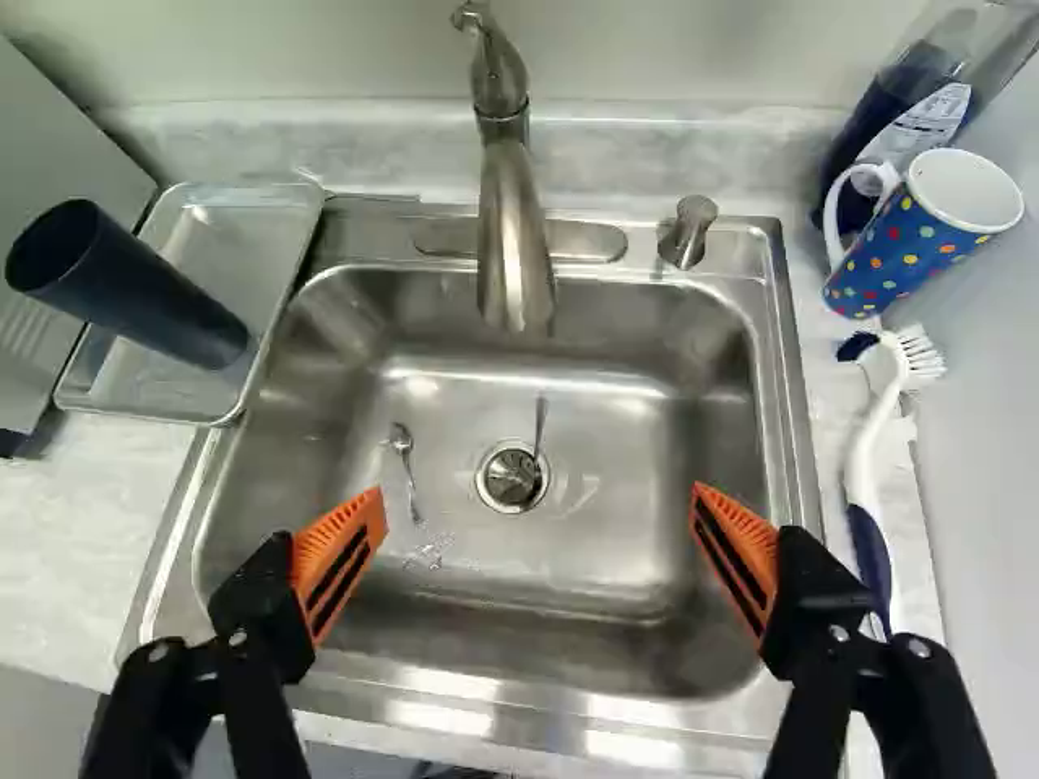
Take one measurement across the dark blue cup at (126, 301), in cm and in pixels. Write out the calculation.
Real size ≈ 8.0 cm
Edge pixels: (112, 331), (151, 249)
Apparent size = √((151 - 112)² + (331 - 249)²) = 91 px
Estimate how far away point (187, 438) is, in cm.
40.8
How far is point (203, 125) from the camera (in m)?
0.454
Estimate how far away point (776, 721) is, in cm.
29.5
